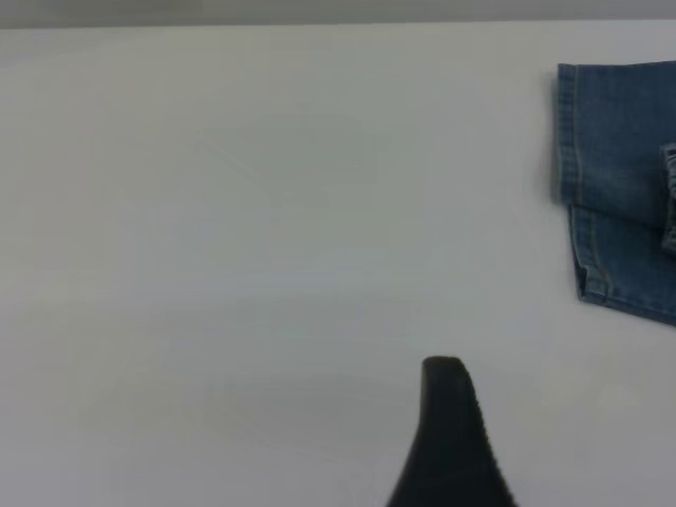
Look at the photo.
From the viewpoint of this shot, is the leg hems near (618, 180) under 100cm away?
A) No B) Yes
B

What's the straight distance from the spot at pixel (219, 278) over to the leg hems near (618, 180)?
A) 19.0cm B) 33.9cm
B

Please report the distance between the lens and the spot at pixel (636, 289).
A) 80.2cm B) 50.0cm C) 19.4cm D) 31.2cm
B

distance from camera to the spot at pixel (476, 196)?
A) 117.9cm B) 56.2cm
B

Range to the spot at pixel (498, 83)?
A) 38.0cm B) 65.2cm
B

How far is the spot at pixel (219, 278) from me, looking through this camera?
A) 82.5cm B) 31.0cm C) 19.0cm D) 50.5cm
D

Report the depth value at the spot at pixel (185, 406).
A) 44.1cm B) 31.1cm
A

